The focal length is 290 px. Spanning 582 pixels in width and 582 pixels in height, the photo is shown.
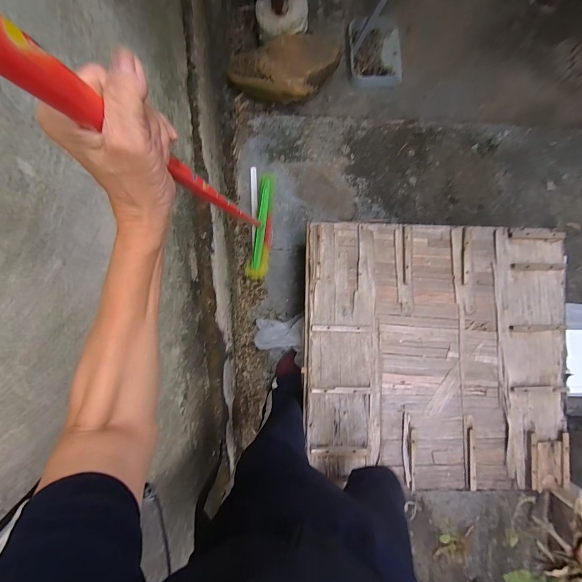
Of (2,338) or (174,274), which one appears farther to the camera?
(174,274)

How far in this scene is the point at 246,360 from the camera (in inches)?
45.39

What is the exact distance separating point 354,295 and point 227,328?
0.459 m

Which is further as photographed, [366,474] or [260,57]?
[260,57]

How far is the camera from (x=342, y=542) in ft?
1.012

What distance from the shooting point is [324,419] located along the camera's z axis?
35.82 inches

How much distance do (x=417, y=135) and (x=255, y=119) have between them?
693 mm

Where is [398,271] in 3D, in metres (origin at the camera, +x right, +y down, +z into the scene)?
(0.350, -0.063, 0.940)

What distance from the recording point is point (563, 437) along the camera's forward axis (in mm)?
932

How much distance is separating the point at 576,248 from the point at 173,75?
5.405 ft

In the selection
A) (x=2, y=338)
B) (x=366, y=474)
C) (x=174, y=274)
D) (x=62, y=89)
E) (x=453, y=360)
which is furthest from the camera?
(x=453, y=360)

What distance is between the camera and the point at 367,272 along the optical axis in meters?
0.934

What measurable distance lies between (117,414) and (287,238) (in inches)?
38.56

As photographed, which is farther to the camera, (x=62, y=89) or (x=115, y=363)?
(x=115, y=363)

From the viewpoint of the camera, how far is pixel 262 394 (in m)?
1.154

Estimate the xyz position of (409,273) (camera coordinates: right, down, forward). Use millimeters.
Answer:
(386, -57, 937)

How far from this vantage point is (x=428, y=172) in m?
1.225

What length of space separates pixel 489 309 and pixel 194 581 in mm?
1047

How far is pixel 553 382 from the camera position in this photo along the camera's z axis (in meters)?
0.949

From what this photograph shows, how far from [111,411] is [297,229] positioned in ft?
3.305

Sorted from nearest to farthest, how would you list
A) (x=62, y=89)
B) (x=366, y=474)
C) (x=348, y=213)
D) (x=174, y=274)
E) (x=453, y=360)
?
(x=62, y=89)
(x=174, y=274)
(x=366, y=474)
(x=453, y=360)
(x=348, y=213)

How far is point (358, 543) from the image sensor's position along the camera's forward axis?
31.4 centimetres

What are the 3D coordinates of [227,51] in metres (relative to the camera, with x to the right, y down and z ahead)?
(-0.266, -1.004, 1.194)
